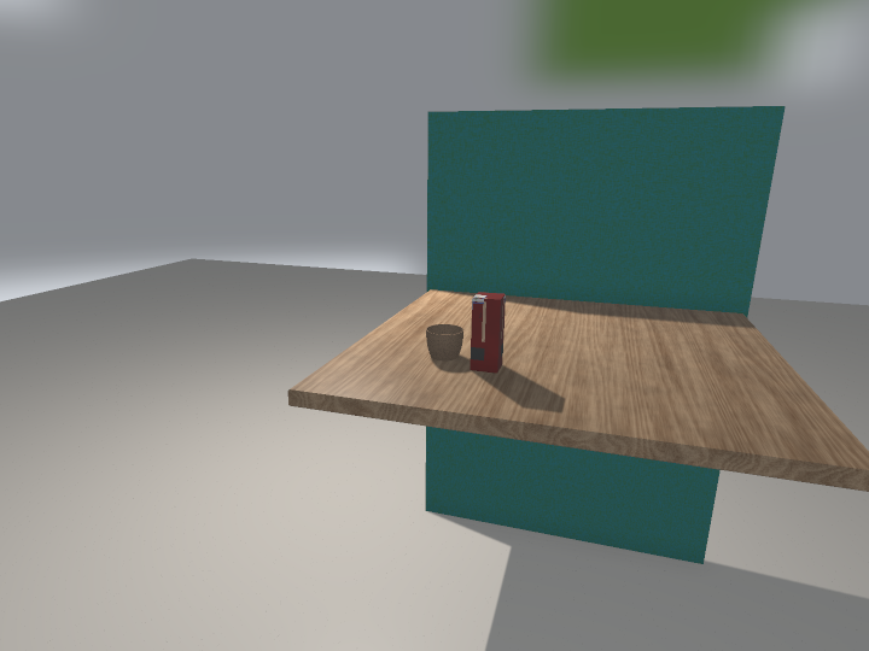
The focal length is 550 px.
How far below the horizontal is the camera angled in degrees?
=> 16°
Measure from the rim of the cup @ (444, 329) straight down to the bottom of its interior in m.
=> 0.052 m
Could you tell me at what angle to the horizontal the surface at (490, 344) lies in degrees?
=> 90°
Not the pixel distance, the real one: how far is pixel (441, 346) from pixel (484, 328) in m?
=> 0.104 m
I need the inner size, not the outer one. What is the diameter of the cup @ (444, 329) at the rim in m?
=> 0.069 m
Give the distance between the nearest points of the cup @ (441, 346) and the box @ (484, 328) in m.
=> 0.030 m
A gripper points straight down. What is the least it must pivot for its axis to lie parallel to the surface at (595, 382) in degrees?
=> 90°
